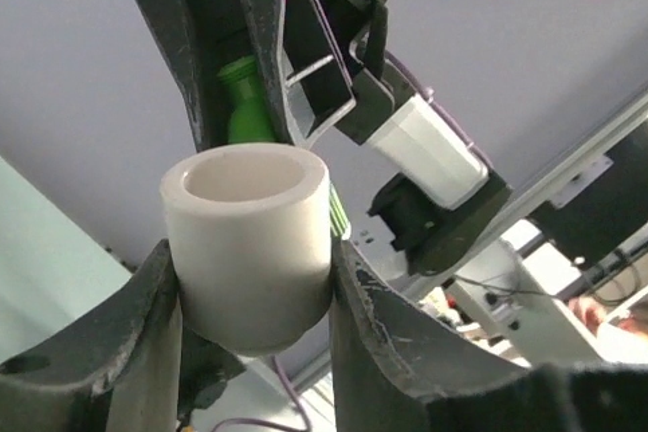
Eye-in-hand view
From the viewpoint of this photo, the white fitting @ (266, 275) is 4.2in away.
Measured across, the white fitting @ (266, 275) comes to 1.2in.
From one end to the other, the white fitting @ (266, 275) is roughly 1.7in.
